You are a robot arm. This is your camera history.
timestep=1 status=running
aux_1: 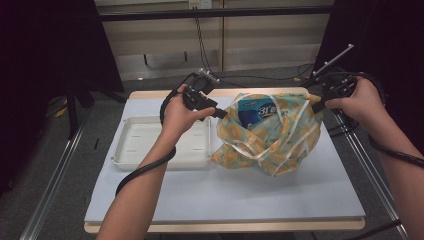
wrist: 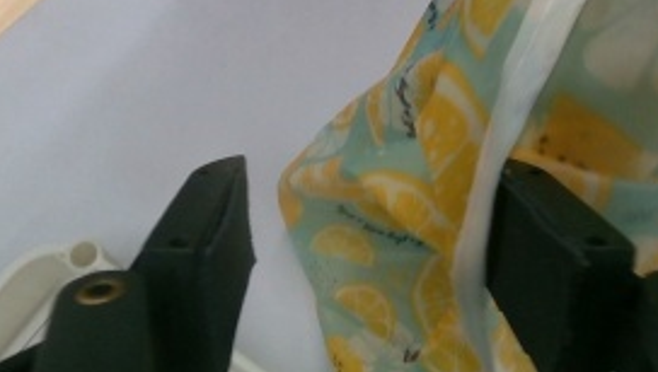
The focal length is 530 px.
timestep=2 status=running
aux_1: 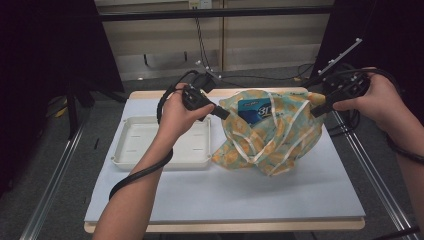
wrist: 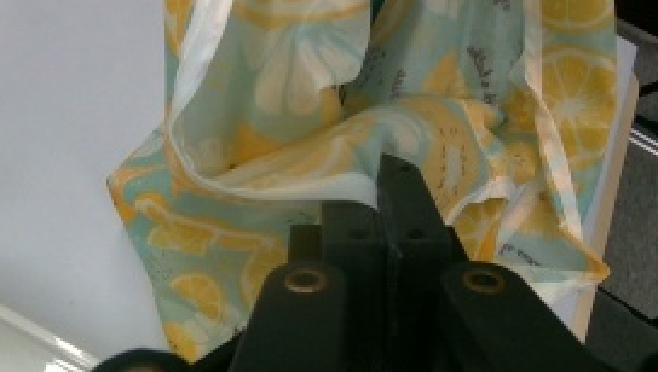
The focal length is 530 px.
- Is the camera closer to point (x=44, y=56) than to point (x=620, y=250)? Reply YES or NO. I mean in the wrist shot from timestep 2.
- YES
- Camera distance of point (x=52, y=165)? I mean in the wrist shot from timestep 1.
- Point (x=52, y=165) is at a depth of 29.4cm.
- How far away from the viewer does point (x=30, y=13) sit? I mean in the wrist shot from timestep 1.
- The estimated depth of point (x=30, y=13) from the camera is 32.9cm.
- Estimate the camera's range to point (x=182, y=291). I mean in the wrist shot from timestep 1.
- The z-distance from the camera to point (x=182, y=291) is 7.3cm.
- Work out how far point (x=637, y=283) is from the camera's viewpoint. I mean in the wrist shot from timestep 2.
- The range from the camera to point (x=637, y=283) is 122.5cm.
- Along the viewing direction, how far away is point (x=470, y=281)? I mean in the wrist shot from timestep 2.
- The camera sees point (x=470, y=281) at a depth of 7.4cm.
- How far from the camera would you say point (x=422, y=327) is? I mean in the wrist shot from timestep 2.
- From where the picture was taken, point (x=422, y=327) is about 8.2cm away.
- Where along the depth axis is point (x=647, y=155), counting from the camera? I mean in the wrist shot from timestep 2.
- The distance from the camera to point (x=647, y=155) is 136.3cm.
